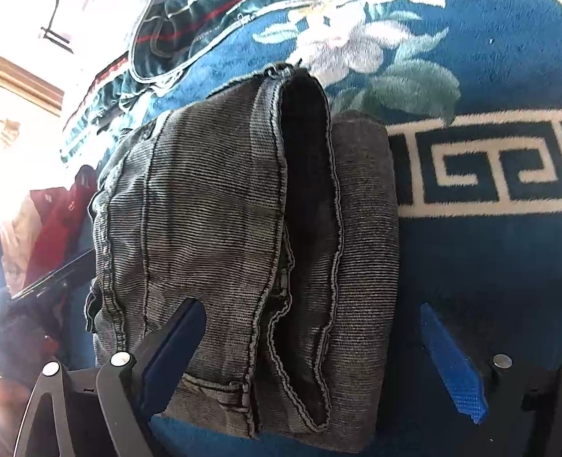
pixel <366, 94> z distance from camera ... 178 mm.
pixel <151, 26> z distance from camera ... 338 mm.
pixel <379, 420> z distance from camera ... 115 mm.
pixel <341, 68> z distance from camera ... 198 mm.
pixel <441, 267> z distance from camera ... 122 mm.
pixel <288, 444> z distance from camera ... 136 mm.
